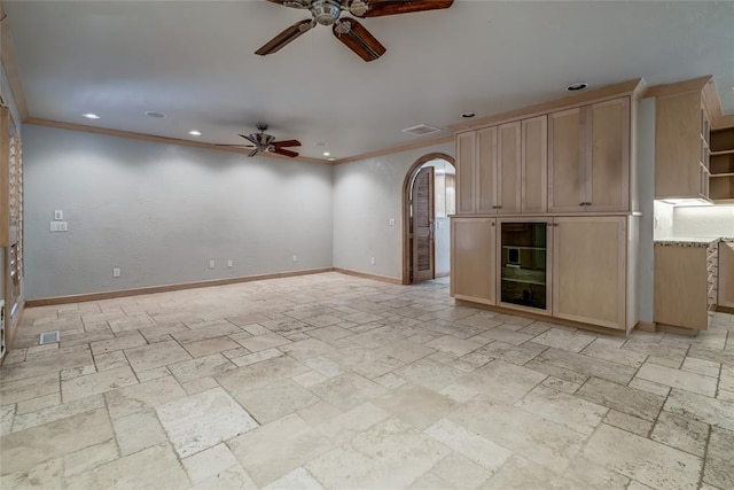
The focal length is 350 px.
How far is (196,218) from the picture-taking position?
238 inches

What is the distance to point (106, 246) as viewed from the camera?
17.2ft

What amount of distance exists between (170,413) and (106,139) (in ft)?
15.7

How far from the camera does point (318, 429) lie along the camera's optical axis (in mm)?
1923

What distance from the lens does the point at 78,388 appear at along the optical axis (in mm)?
2412

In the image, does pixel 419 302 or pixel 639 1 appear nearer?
pixel 639 1

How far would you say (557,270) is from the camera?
3.80 metres

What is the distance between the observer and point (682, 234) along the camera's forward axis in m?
4.77

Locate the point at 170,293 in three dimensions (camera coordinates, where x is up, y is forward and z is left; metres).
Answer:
(-0.77, 5.68, 3.16)

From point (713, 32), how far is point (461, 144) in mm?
2531

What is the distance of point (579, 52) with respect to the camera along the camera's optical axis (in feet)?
9.02

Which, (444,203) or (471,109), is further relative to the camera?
(444,203)

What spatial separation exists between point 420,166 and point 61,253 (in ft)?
18.3

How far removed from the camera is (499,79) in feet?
10.8

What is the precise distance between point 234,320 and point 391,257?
336 cm

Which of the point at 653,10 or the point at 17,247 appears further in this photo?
the point at 17,247

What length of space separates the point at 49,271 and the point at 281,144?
3.61m

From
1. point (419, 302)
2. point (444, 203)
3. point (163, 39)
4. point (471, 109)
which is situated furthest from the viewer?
point (444, 203)

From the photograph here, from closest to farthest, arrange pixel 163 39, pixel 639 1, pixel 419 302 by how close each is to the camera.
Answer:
pixel 639 1 → pixel 163 39 → pixel 419 302

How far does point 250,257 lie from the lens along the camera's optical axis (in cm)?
674

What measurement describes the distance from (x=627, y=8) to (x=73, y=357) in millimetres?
4804

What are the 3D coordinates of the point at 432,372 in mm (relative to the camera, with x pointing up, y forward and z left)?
(-947, 2633, -491)

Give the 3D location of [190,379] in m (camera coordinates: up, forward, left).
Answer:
(-0.97, 2.54, 1.27)
